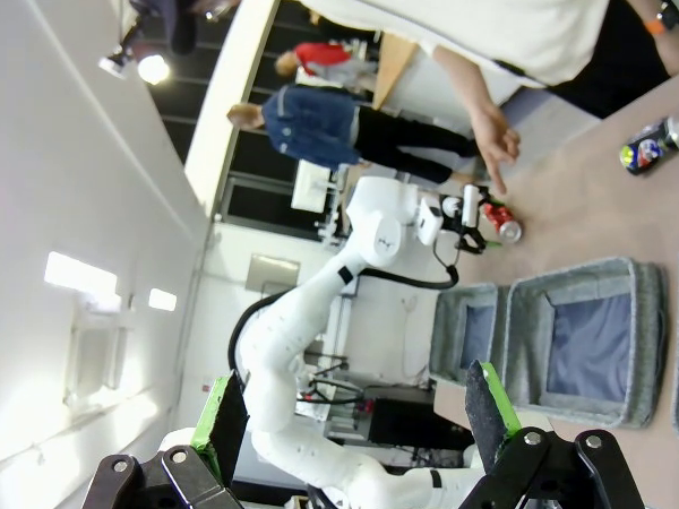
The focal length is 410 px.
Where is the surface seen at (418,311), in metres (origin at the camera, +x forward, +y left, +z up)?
(3.471, -0.667, -0.481)

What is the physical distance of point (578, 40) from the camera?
0.535m

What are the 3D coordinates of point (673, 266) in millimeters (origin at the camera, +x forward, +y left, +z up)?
(428, -447, -11)

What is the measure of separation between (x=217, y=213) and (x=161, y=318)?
225.8 cm

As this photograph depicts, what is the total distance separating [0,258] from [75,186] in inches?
30.48

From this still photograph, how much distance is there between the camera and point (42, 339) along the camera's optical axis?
73.94 inches

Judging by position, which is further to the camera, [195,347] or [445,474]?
[195,347]

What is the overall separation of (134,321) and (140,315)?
17.9 cm

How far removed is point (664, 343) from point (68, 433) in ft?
9.746

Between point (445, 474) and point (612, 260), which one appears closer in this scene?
point (612, 260)

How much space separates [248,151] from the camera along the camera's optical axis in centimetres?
617.8

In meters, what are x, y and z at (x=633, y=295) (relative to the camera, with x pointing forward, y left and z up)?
(0.419, -0.359, -0.047)

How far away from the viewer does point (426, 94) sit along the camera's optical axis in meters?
2.476

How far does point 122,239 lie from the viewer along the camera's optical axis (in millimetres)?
2986

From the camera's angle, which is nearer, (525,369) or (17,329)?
(525,369)

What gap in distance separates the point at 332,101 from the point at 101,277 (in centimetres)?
200.4

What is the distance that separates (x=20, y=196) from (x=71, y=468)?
6.014ft

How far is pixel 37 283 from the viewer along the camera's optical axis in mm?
1803

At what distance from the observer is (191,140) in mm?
5224

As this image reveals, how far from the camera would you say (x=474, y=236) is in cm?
85.0

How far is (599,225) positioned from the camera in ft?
1.966

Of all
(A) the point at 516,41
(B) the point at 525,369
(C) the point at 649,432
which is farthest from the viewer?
(B) the point at 525,369

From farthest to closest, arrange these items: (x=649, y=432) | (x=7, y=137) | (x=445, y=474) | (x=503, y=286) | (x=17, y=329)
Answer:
1. (x=17, y=329)
2. (x=7, y=137)
3. (x=445, y=474)
4. (x=503, y=286)
5. (x=649, y=432)
